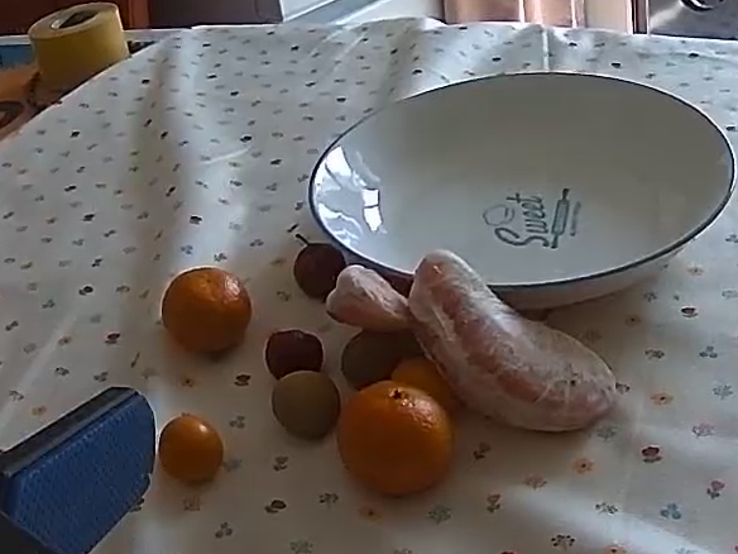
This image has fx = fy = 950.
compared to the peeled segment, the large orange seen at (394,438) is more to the left in this shot.
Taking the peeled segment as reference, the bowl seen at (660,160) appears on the right side in the photo.
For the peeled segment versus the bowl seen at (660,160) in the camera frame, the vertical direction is down.
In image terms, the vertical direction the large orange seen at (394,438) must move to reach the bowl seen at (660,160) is up.
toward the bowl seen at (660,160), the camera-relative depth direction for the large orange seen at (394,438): farther
